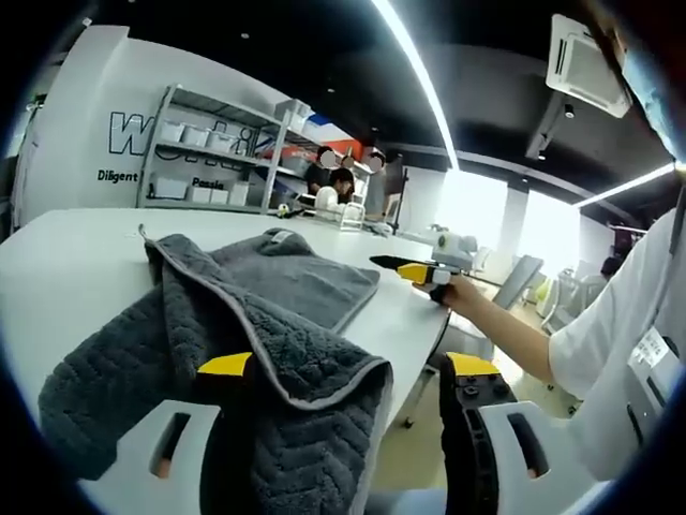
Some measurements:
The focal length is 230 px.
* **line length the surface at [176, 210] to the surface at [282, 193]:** 2.566 metres.
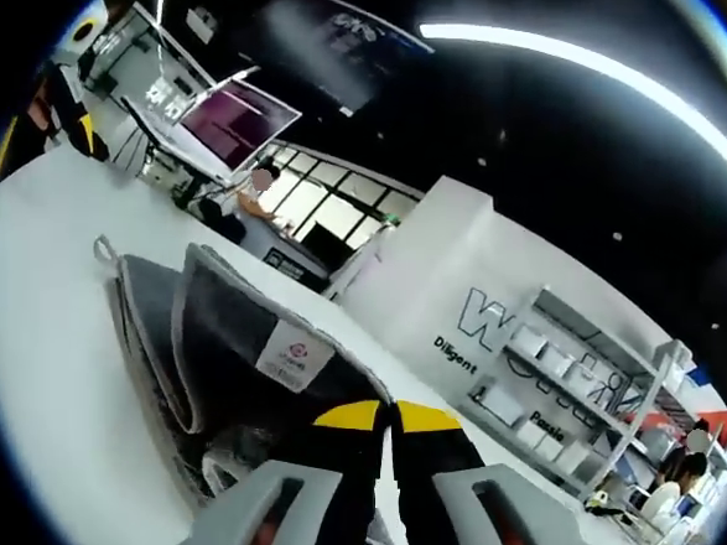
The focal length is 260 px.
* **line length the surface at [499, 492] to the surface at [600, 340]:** 2.629 metres.
